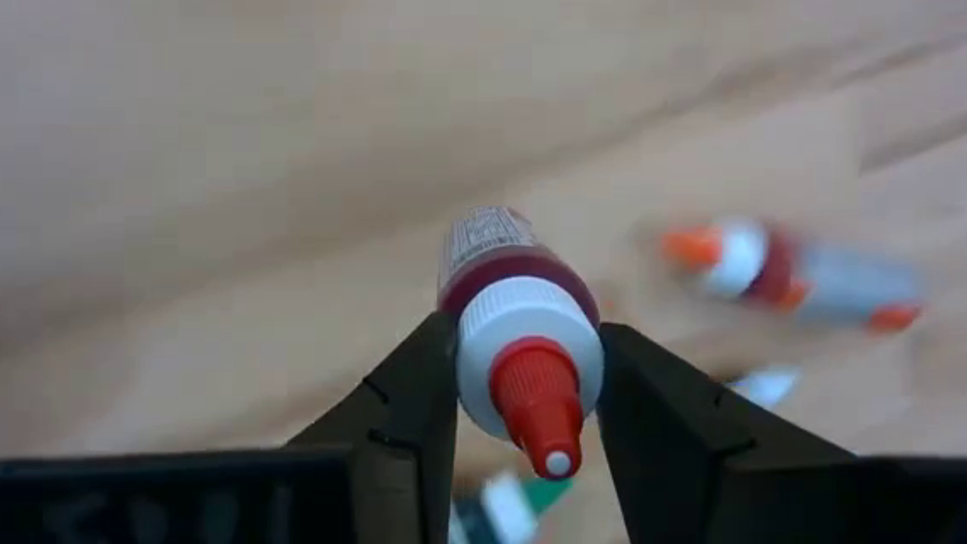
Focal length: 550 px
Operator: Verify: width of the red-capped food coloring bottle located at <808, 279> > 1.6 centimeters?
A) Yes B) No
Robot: A) Yes
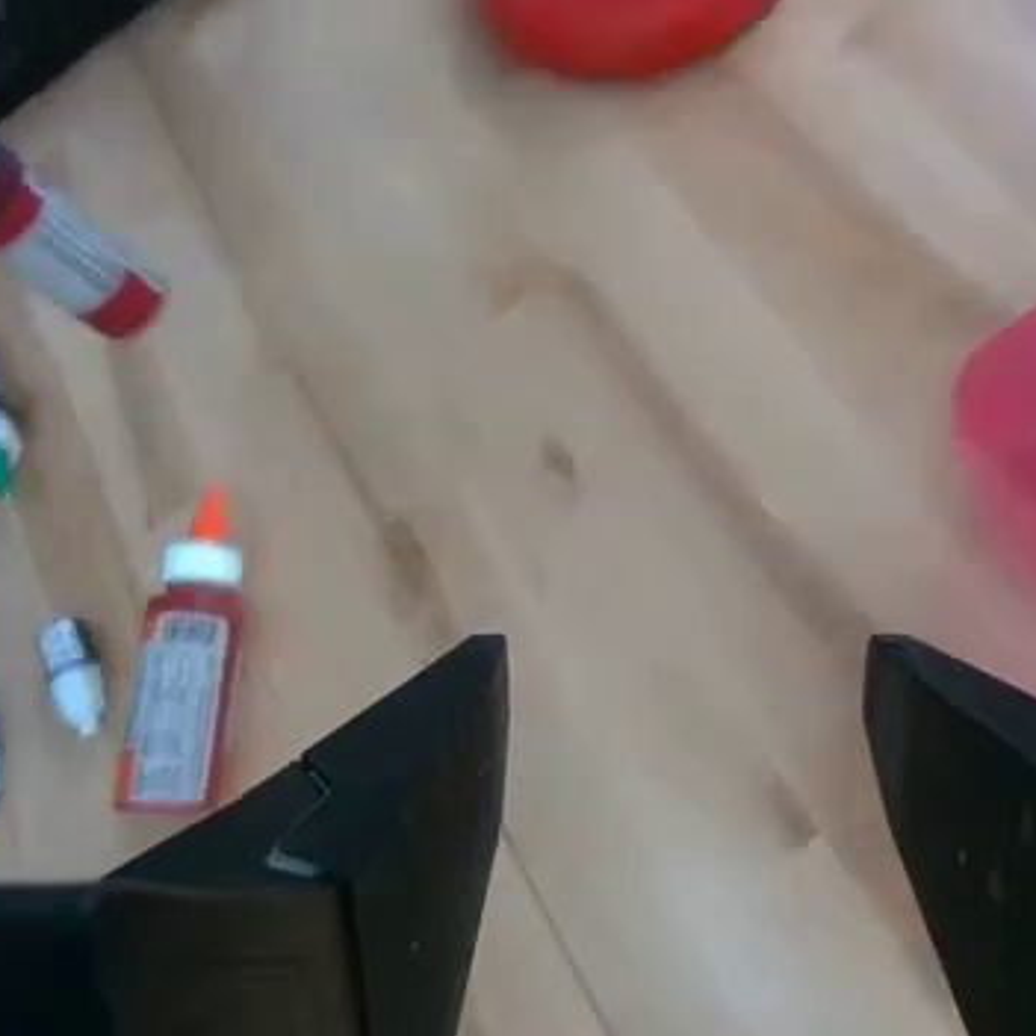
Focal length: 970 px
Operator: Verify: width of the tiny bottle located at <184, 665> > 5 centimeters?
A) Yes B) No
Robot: B) No
